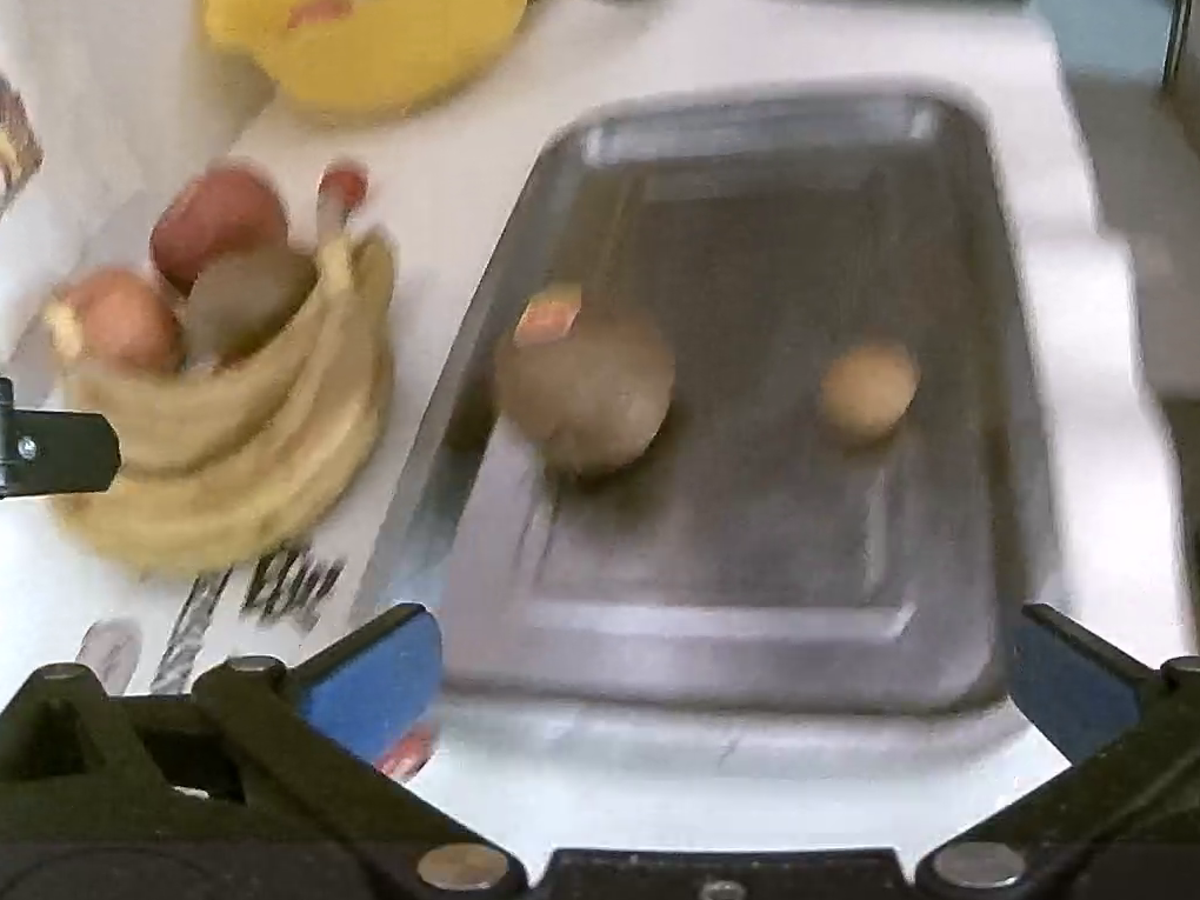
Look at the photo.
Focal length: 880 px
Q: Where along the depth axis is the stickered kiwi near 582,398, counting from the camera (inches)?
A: approximately 10.0 in
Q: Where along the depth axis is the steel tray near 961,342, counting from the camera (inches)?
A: approximately 11.7 in
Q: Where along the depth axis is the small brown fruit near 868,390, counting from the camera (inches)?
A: approximately 10.4 in
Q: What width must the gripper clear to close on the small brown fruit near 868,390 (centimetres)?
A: approximately 2.8 cm
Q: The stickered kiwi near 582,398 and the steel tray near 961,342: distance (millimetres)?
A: approximately 132 mm
